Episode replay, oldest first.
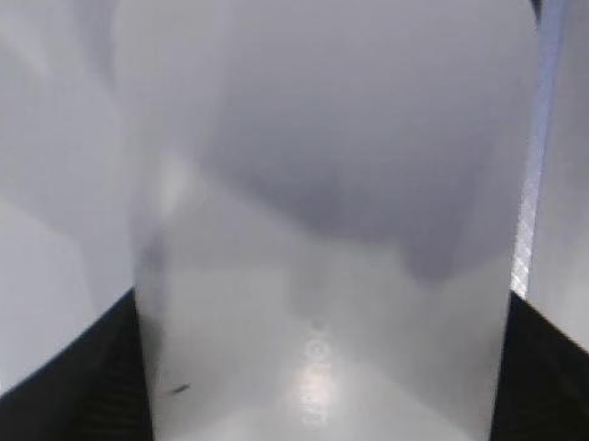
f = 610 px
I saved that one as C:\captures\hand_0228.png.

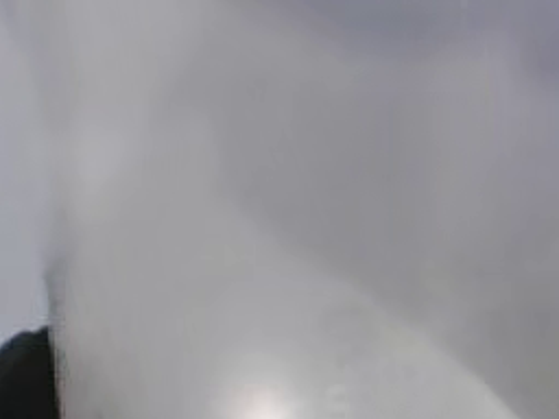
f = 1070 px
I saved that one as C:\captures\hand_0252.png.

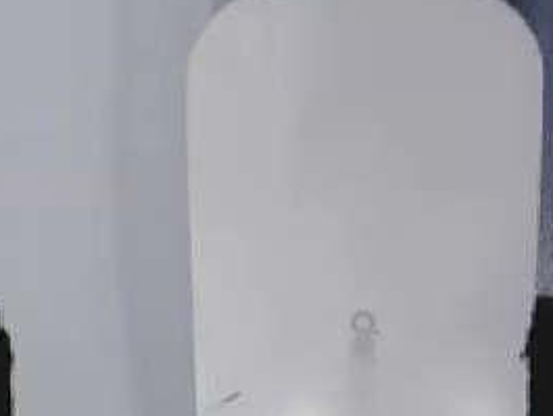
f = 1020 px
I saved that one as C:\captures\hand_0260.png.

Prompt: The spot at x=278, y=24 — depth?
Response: 17.4 cm

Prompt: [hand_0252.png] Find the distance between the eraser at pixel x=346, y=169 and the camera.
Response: 10.1 cm

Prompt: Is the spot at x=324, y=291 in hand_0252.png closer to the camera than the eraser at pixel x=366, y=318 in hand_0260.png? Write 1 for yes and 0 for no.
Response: 1

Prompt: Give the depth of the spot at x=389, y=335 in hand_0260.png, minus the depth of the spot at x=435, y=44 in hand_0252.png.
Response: 9.1 cm

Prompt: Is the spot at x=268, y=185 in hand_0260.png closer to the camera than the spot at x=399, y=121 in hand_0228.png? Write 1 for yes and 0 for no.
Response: 0

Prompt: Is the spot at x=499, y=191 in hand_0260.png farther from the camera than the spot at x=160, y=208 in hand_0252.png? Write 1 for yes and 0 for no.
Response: 1

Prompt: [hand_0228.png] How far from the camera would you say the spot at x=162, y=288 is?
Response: 10.5 cm

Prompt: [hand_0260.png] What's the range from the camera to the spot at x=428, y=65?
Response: 17.4 cm

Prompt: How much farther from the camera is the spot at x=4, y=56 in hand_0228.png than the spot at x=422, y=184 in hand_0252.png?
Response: 2.6 cm

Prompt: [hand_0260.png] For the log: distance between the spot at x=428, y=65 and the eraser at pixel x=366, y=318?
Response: 4.7 cm

